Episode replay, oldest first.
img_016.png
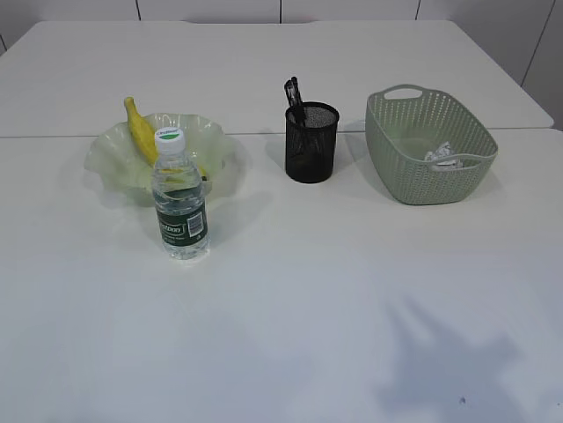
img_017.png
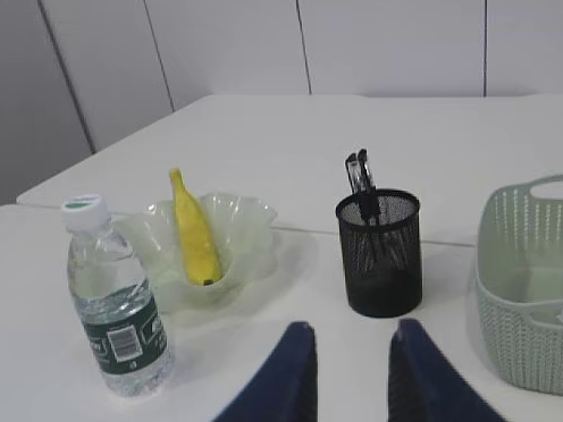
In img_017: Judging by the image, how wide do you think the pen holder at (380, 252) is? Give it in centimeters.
Around 7.6 cm

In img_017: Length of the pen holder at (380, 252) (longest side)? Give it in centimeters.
Around 13.0 cm

